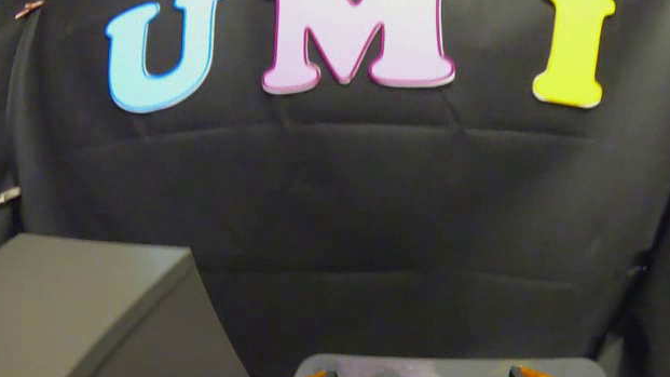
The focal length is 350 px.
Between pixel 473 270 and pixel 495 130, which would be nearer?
pixel 495 130

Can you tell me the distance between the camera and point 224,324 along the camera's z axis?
84.5 centimetres

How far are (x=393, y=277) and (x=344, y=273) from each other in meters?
0.102

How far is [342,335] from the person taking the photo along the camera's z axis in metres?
0.783

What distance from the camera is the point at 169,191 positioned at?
74.5 cm

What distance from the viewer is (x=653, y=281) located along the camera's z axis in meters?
0.533

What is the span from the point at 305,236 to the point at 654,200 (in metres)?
0.757

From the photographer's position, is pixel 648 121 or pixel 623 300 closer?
pixel 648 121

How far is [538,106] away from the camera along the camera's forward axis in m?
0.540

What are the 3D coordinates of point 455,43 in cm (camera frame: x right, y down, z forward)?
(18.8, -29.5, 54.1)

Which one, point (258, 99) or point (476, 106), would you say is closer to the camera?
point (476, 106)

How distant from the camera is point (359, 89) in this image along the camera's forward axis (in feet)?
1.977

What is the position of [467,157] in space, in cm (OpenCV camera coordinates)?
(23.2, -6.9, 59.9)

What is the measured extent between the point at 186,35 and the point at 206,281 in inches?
25.11

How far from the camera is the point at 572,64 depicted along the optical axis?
1.637 ft

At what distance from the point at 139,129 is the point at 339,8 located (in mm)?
507

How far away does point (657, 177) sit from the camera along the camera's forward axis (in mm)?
509
